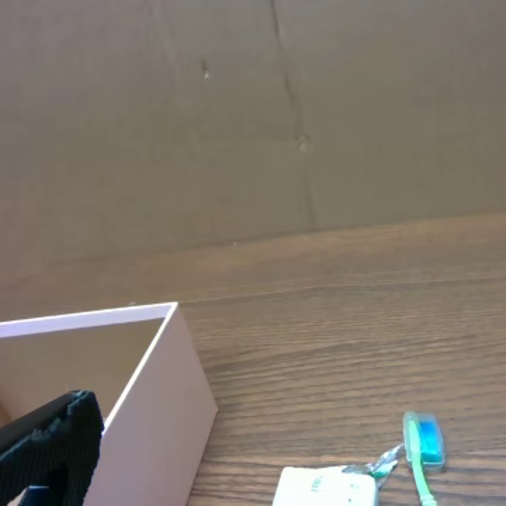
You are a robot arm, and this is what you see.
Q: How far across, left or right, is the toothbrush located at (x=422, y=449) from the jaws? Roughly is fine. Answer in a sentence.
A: Laterally, the toothbrush located at (x=422, y=449) lies away from the gripper tips by 7 centimeters right.
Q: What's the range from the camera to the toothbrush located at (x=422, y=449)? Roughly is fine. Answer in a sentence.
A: Judging by eye, the toothbrush located at (x=422, y=449) is 28 centimeters from the camera.
